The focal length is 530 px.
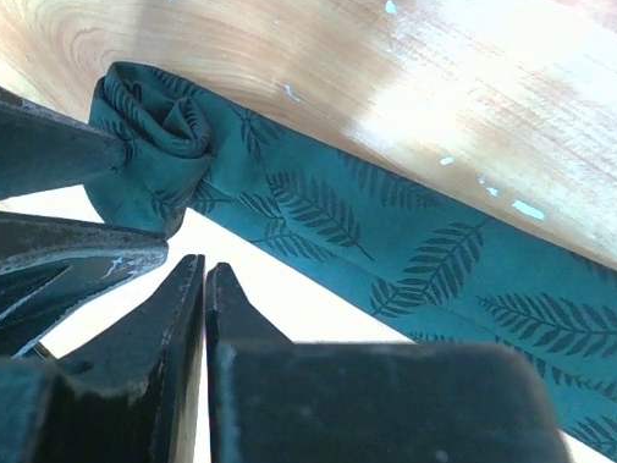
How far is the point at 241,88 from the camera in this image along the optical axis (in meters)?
0.18

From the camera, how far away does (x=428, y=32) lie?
0.15 m

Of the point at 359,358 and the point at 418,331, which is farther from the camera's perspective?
the point at 418,331

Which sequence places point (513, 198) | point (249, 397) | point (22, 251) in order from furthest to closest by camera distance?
point (513, 198) > point (22, 251) > point (249, 397)

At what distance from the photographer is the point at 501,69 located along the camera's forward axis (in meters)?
0.15

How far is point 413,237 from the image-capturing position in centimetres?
16.6

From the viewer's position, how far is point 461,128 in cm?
15.9

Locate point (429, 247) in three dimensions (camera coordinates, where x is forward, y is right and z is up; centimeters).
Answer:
(16.6, 3.5, -0.5)

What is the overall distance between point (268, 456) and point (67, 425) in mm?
19

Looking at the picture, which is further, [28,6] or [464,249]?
[28,6]

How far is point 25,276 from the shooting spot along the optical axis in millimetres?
116

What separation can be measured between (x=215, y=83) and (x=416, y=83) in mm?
68

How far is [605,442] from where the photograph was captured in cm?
17.6

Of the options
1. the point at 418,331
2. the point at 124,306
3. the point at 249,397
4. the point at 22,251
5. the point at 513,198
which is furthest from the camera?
the point at 124,306

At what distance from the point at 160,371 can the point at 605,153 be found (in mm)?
130

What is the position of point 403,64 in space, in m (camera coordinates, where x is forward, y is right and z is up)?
(0.158, 0.027, 0.049)

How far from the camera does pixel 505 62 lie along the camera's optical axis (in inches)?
5.85

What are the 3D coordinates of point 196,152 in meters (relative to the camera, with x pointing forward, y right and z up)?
(0.166, -0.036, 0.026)

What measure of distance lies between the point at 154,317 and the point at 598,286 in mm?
120

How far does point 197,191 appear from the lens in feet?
0.62

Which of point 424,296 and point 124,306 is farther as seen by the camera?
point 124,306

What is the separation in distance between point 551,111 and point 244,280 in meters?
0.12

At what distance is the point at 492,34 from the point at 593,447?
12.8 centimetres
